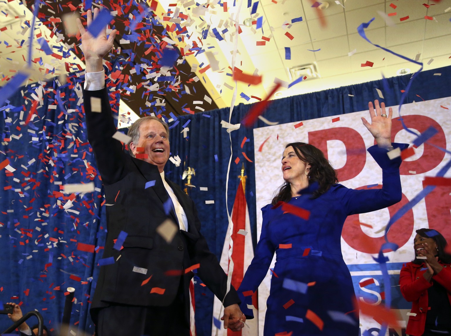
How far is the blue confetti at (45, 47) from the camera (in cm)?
198.2
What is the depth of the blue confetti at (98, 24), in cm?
126.6
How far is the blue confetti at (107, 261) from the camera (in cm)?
126.3
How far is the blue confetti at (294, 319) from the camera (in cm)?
155.0
